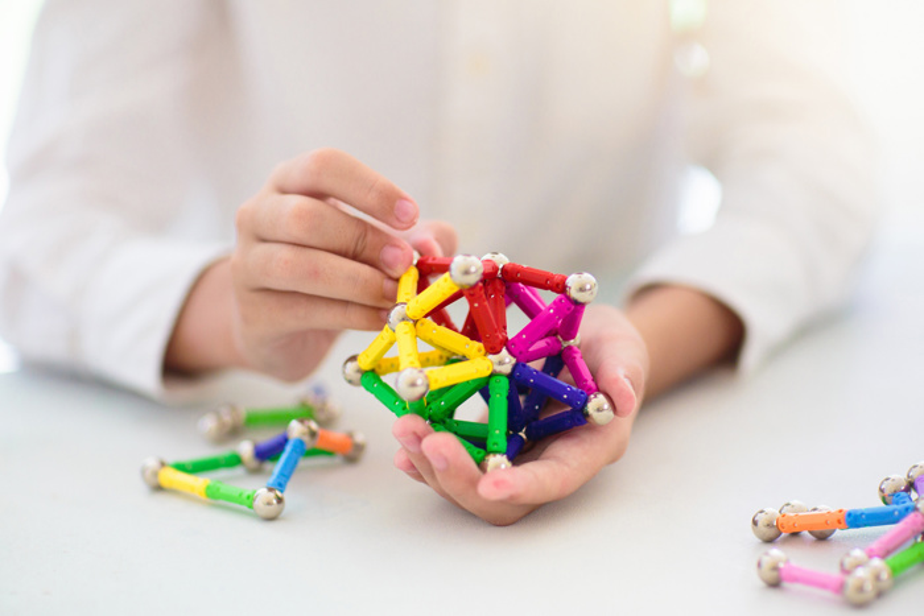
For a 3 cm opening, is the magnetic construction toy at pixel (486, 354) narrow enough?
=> no
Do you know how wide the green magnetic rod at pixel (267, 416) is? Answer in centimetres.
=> 0.7 cm
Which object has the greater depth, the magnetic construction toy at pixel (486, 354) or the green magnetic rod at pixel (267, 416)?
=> the green magnetic rod
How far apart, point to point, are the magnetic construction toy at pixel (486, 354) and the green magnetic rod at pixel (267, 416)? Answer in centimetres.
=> 13.4 cm
